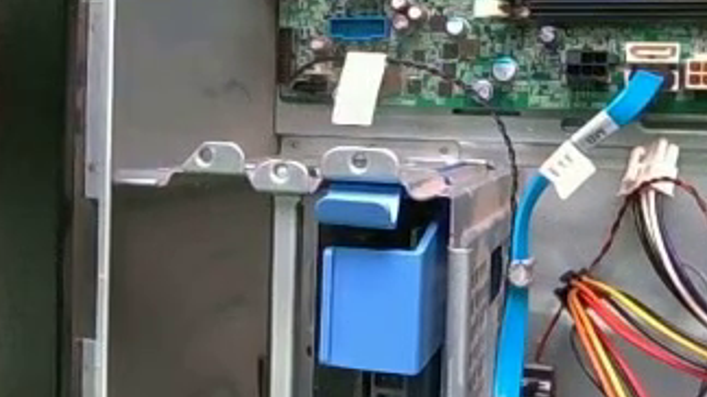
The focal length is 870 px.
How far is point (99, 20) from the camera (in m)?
0.19
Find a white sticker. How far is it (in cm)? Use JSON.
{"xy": [361, 79], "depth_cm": 27.3}
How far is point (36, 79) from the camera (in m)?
0.19
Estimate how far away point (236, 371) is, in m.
0.32
